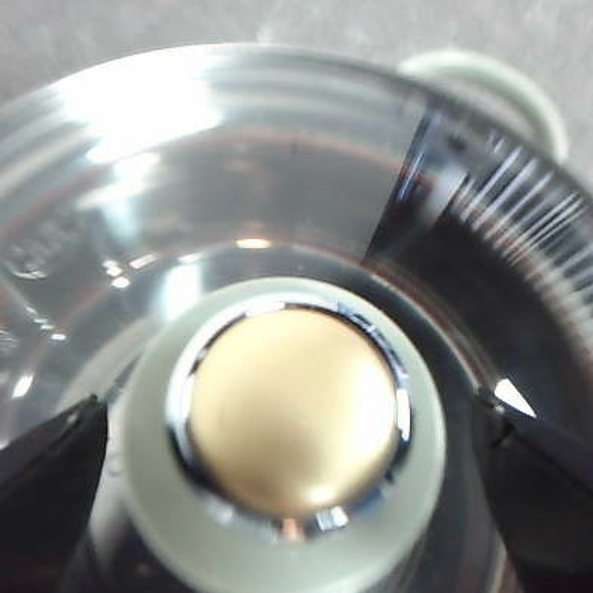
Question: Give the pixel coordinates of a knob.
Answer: x=286, y=434

